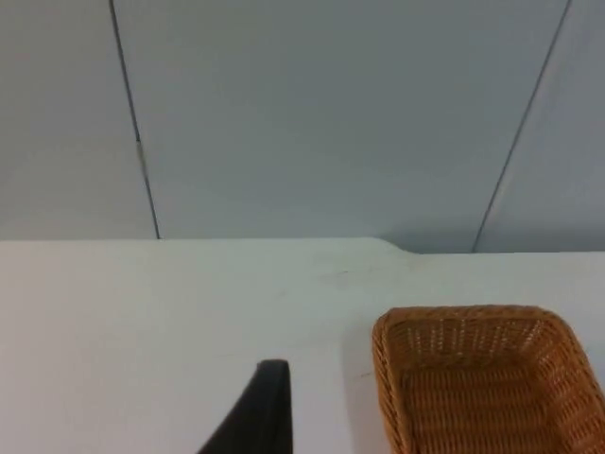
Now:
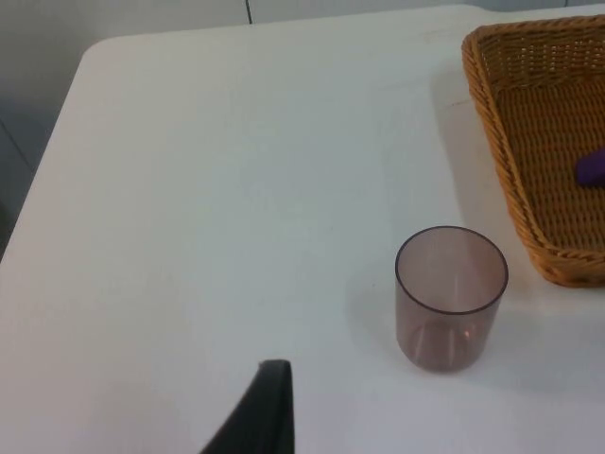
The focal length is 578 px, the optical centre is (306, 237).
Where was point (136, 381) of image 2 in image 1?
out of view
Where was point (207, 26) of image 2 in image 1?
[110, 239]
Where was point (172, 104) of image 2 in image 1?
[56, 350]
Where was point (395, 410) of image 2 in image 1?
out of view
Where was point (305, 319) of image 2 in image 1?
out of view
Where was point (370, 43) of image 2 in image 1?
[282, 279]
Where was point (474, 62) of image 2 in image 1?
[383, 358]
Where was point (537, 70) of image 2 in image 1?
[446, 350]
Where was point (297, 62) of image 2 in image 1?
[203, 300]
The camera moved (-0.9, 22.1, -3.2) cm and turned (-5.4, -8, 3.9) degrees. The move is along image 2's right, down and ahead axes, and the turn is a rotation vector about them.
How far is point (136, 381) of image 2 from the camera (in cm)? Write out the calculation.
Same point in image 1: out of view, so can't triangulate
Depth: about 43.4 cm
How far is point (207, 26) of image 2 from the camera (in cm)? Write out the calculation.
Same point in image 1: (110, 239)
Lens distortion: small
Without the rotation = (110, 239) rotated by (5.4, 8, -3.9) degrees = (195, 195)
Disparity in y = 195 - 26 = 169 px
Pixels from centre = 195 - 237 = -42 px
Depth = (focal length * move down - pixels from centre * move ahead) / disparity = (578 * 22.1 - (-42) * (-3.2)) / 169 = (12773.8 - 134.4) / 169 = 12639.4 / 169 = 74.8 cm
